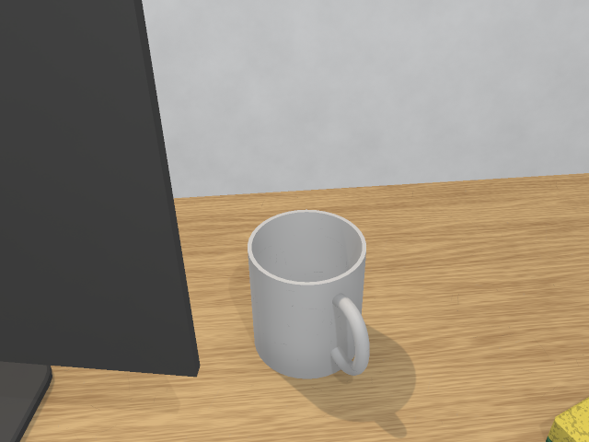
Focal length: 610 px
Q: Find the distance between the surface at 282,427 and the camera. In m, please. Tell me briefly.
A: That's 0.432 meters.
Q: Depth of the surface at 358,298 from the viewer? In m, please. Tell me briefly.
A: Approximately 0.445 meters.
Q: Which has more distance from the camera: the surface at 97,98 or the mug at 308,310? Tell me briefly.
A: I think the mug at 308,310.
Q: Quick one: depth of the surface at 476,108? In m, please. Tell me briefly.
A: I'd say 0.810 meters.
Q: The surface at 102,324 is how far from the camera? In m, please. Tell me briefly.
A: Its depth is about 0.317 meters.
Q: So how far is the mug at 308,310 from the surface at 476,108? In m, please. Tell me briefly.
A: Somewhere around 0.500 meters.
